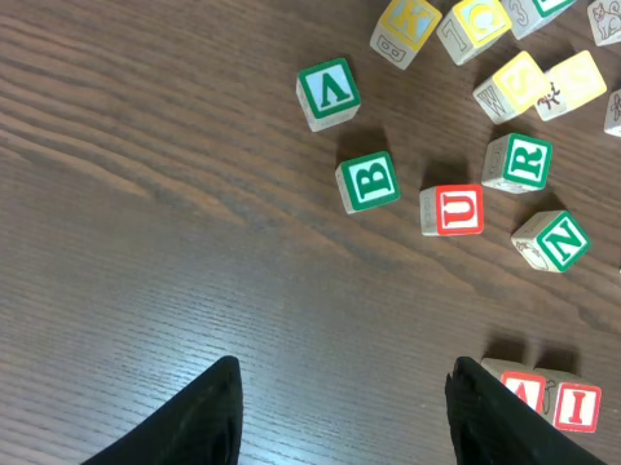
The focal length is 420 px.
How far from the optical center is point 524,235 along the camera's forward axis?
267 millimetres

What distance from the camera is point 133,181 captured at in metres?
0.269

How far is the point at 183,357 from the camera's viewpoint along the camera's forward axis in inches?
10.64

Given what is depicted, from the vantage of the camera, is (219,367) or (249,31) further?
(249,31)

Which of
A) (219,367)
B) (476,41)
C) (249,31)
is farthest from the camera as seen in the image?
(249,31)

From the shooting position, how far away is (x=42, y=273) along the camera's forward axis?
266 millimetres

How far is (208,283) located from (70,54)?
0.164 m

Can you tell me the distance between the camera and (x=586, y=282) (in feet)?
0.934

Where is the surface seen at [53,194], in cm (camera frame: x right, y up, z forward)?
(-15.6, 2.3, 26.6)

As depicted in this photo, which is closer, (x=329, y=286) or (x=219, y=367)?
(x=219, y=367)

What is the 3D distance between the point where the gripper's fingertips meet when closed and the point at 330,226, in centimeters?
18.4

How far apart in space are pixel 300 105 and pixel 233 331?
0.152 m

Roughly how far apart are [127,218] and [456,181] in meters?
0.214

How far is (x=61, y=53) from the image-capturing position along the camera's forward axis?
26.7cm

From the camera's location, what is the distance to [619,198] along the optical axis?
28.6cm

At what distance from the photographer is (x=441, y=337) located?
279 millimetres

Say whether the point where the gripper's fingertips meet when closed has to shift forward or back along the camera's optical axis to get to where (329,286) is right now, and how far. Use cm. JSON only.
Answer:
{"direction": "forward", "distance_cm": 18.0}

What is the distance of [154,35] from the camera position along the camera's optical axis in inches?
10.63

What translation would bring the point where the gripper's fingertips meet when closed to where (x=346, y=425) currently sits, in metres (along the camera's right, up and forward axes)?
(0.018, -0.094, 0.181)

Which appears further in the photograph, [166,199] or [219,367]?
[166,199]

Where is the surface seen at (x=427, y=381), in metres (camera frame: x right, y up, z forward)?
(0.080, -0.101, 0.279)

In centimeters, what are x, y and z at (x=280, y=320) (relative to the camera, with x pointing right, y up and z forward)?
(-1.9, -5.7, 27.3)

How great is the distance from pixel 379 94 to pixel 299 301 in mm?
146

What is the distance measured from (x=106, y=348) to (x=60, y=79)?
16.7 cm

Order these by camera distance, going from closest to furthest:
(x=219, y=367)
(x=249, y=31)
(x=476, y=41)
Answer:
(x=219, y=367), (x=476, y=41), (x=249, y=31)

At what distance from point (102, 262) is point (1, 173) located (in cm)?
7.9

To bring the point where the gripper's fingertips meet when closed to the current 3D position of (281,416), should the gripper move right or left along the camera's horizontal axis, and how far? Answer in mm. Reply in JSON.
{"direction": "left", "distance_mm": 25}
